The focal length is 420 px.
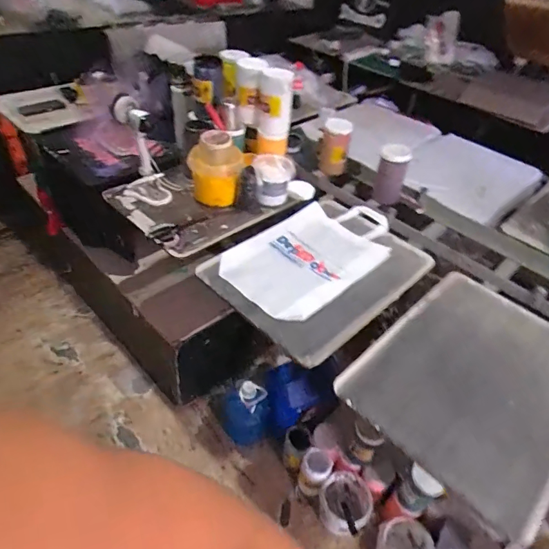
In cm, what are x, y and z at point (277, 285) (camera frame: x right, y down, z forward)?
(0.7, 2.7, 108.0)

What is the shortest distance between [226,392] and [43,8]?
1.92 metres

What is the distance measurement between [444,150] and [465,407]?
4.513 feet

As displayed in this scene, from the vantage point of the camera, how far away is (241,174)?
4.072 ft

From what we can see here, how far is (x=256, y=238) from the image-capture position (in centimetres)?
122.2

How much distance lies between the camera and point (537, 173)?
1.74 m

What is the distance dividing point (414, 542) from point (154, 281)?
122.1cm

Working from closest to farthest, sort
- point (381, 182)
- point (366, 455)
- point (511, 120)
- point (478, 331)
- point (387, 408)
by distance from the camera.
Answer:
point (387, 408) → point (478, 331) → point (366, 455) → point (381, 182) → point (511, 120)

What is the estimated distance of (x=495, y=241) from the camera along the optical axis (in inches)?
56.66

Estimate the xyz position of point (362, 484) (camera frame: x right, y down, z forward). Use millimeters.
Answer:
(293, 700, 1411)

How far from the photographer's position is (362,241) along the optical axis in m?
1.27

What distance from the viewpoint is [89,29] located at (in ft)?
6.17

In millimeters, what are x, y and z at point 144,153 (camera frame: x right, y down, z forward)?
(-384, -357, 1253)

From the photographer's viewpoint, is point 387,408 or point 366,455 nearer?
point 387,408

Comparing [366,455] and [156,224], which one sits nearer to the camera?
[156,224]

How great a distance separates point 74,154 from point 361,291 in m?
1.00

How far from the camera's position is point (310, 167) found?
1688 millimetres

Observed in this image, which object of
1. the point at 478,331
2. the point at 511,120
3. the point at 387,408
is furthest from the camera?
the point at 511,120

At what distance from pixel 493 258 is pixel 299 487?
1.04 meters

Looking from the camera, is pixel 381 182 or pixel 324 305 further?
pixel 381 182

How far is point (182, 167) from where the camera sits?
4.442 ft

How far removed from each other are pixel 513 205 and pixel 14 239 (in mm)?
2281

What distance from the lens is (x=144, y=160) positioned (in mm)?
1251
